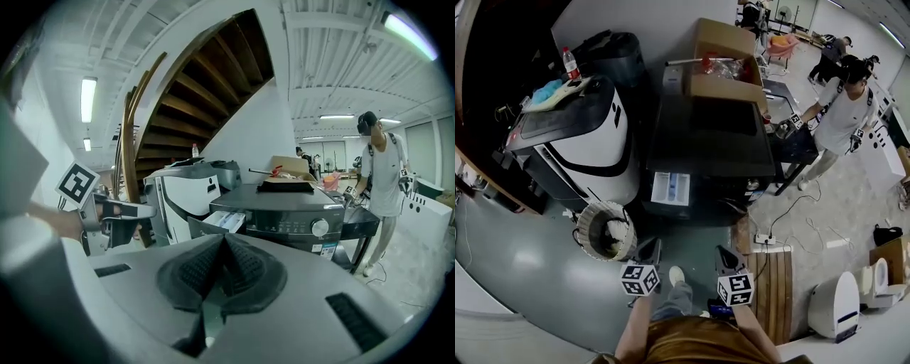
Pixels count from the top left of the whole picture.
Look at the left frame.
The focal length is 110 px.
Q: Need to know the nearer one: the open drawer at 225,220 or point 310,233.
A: point 310,233
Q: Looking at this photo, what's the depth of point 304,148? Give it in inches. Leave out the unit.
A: 188.1
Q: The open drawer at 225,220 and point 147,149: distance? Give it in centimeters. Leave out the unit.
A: 159.5
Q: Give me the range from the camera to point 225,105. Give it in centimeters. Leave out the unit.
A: 158.5
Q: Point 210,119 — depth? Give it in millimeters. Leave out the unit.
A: 1618
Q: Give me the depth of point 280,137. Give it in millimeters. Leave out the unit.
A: 1635
